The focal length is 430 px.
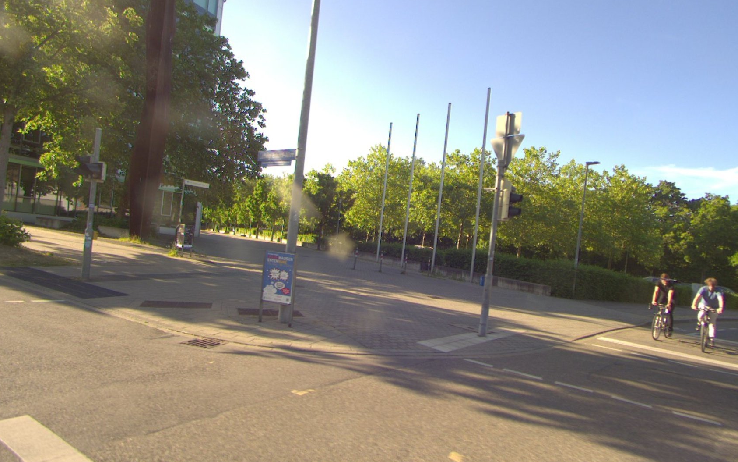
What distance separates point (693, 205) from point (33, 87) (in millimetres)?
72939

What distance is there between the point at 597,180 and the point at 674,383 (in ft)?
139

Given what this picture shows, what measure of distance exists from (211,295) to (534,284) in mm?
15439

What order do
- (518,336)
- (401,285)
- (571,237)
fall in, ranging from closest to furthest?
1. (518,336)
2. (401,285)
3. (571,237)

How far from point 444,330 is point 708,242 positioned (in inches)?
1078

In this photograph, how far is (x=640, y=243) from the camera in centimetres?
4497

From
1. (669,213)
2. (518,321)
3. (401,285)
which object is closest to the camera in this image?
(518,321)

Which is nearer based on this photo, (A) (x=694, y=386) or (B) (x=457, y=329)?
(A) (x=694, y=386)

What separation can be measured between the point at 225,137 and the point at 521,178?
26227 millimetres

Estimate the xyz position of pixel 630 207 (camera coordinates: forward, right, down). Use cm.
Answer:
(4608, 2860, -248)

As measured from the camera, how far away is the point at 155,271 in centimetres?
1349

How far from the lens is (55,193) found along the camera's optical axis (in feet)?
103

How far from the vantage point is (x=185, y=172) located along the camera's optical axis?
27112 millimetres

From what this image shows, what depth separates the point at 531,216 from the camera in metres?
40.7

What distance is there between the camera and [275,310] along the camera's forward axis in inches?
358

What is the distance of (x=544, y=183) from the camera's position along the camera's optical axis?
4023cm

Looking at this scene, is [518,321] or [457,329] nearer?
[457,329]

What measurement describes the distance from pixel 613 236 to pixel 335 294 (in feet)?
138

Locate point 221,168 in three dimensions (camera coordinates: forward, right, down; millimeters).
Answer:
(29158, -9666, -3902)

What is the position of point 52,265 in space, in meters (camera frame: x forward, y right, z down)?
(12.27, -8.66, 0.94)

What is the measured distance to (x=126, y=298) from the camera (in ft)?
29.5

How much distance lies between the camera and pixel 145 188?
882 inches

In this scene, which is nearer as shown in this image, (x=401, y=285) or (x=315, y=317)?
(x=315, y=317)
